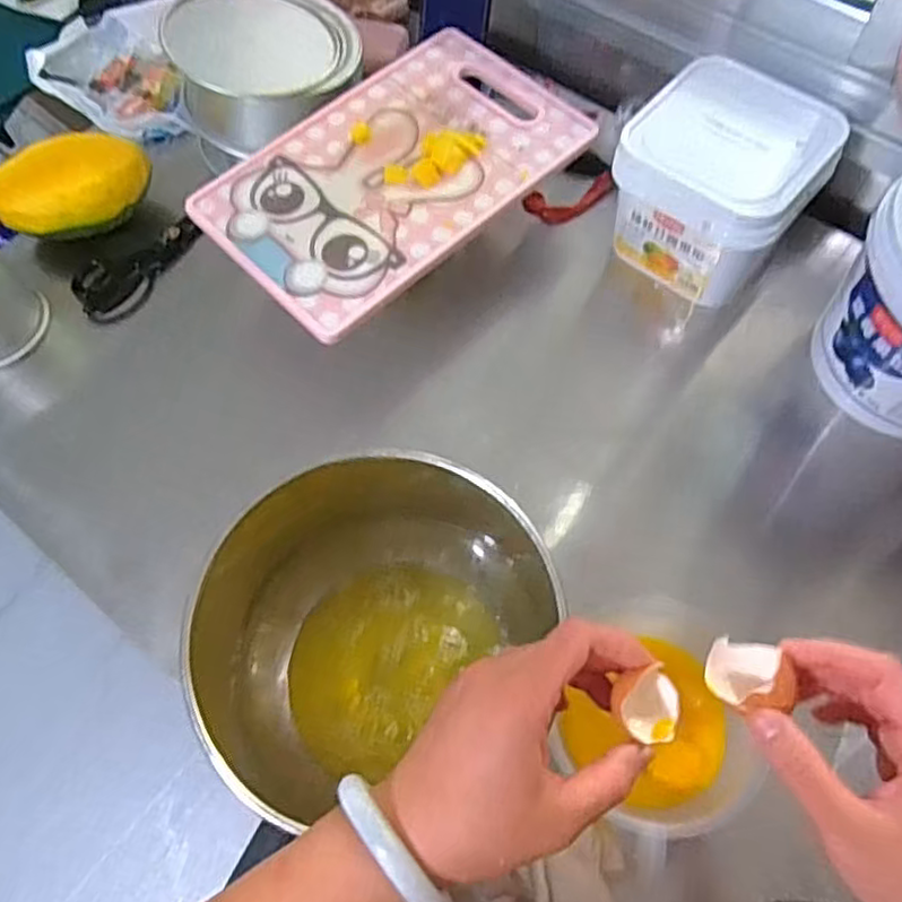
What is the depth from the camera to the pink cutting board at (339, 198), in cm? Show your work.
Edges: (251, 277), (523, 73)
Physical size across the line of sight ≈ 33.6 cm
Size in the image = √((523 - 251)² + (277 - 73)²) = 340 px
Focal length ≈ 750 px
Distance = focal length × physical size / size in the image = 750 × 33.6 / 340 = 74.1 cm
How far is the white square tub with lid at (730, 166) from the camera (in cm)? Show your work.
Edges: (782, 82), (634, 268)
Physical size across the line of sight ≈ 23.8 cm
Size in the image = √((782 - 634)² + (268 - 82)²) = 238 px
Distance = focal length × physical size / size in the image = 750 × 23.8 / 238 = 75.0 cm
